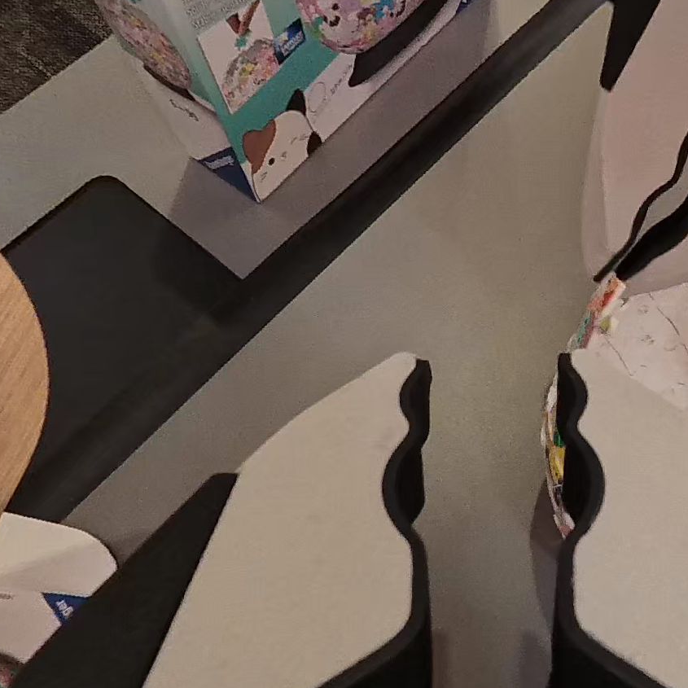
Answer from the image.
In the depth comparison of the spot at pixel (x=50, y=526) and the spot at pixel (x=643, y=322), the closer one is the spot at pixel (x=643, y=322).
Along the camera's viewing axis, the spot at pixel (x=683, y=424) is 9.2 cm out.
The estimated depth of the spot at pixel (x=318, y=216) from the camera is 33.4 cm.
The spot at pixel (x=248, y=222) is at a depth of 33.9 cm.
Between the spot at pixel (x=489, y=69) and the spot at pixel (x=69, y=444), the one lying at greater depth is the spot at pixel (x=489, y=69).
The distance from the spot at pixel (x=683, y=424) to the spot at pixel (x=69, y=444) is 27.0 cm.
The spot at pixel (x=318, y=216) and the spot at pixel (x=643, y=322) are 19.4 cm apart.
